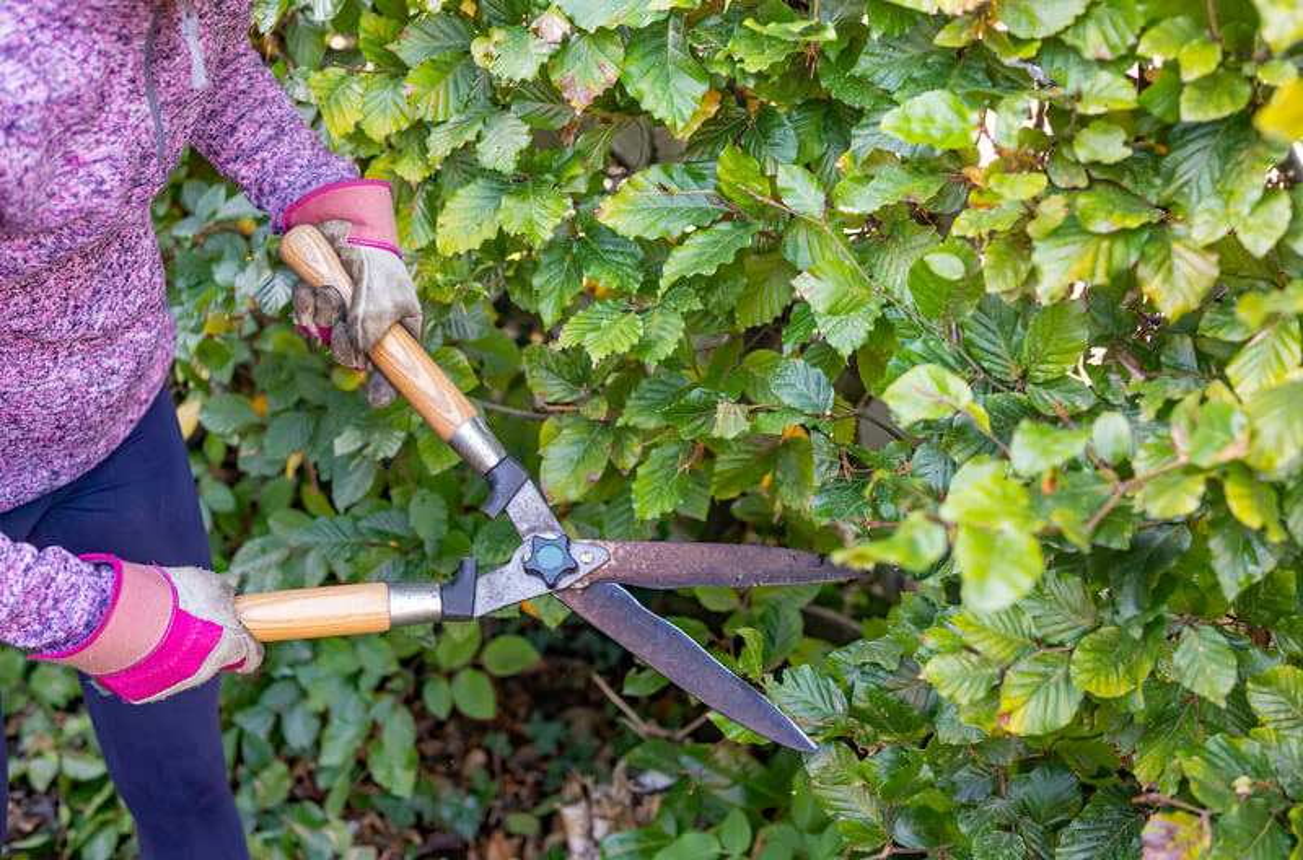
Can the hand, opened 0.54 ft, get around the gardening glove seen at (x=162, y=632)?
Yes.
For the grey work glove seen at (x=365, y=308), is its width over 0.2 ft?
Yes.
